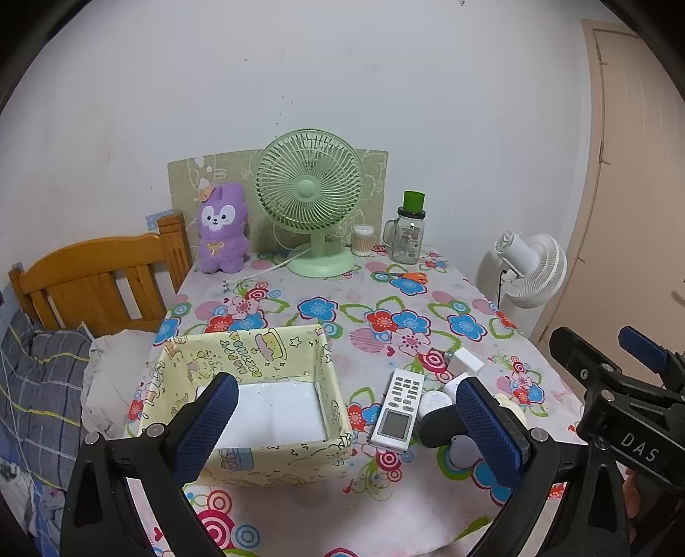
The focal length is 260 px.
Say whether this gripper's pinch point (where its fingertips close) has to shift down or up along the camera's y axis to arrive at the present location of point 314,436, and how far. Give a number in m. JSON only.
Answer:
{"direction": "down", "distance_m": 0.124}

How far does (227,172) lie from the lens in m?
0.568

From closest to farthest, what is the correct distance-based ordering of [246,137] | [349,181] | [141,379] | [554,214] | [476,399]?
[476,399], [141,379], [349,181], [246,137], [554,214]

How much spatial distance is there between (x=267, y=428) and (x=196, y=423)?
0.239 metres

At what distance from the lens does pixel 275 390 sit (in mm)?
323

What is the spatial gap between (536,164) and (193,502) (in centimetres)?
130.4

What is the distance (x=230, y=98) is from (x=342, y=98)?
0.282m

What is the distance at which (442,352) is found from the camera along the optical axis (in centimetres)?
40.8

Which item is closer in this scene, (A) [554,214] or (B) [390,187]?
(B) [390,187]

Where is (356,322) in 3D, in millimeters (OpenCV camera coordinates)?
(21, 41, 467)

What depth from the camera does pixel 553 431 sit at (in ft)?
0.853

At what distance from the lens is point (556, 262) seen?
64.6 centimetres

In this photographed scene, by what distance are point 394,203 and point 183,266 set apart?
2.056ft

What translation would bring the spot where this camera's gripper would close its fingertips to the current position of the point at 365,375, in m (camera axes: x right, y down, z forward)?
(0.030, 0.074, 0.237)

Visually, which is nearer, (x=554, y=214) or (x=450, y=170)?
(x=450, y=170)

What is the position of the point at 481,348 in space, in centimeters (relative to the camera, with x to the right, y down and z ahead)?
(24.3, 8.7, 41.8)

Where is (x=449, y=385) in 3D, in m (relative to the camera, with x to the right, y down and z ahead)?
(0.140, 0.116, 0.322)

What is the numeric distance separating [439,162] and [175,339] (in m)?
0.785

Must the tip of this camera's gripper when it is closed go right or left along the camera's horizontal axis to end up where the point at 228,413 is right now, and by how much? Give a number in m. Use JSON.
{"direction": "left", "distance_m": 0.049}

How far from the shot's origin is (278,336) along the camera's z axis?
0.298 metres

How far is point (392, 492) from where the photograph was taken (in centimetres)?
22.4

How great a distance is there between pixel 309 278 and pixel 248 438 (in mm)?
389

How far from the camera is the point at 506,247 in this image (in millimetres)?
730

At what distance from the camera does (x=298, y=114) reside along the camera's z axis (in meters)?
0.529

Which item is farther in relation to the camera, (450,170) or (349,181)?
(450,170)

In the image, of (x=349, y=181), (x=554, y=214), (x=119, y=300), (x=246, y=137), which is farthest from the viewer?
(x=554, y=214)

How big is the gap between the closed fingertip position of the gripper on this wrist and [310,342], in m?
0.186
